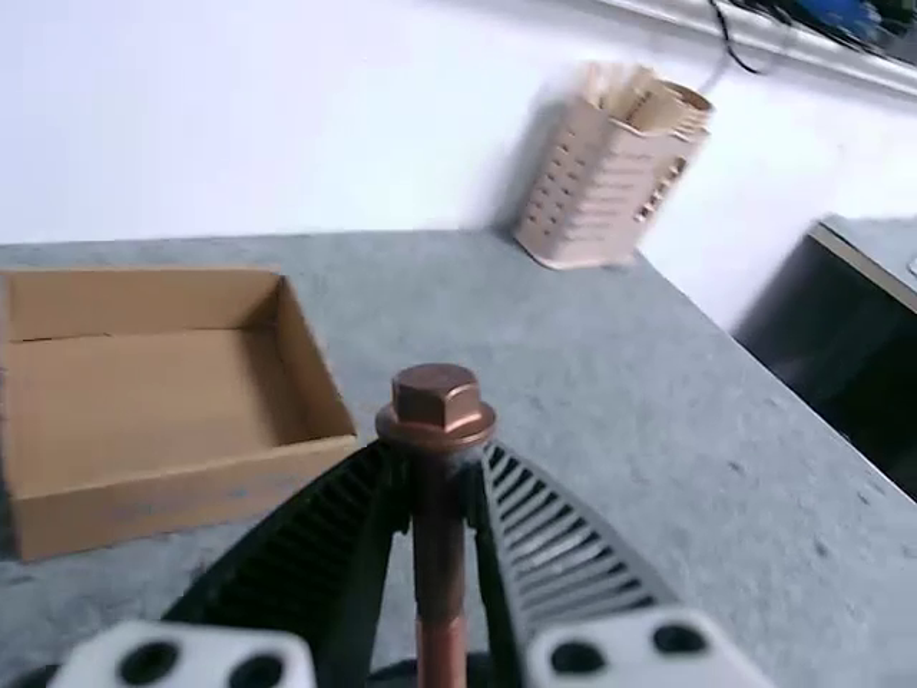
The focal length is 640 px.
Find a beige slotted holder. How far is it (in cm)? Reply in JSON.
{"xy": [609, 172], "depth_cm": 64.1}
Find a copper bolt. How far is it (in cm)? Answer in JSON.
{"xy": [439, 410], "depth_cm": 11.7}
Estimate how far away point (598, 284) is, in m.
0.715
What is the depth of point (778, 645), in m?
0.407
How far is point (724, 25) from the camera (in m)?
0.671
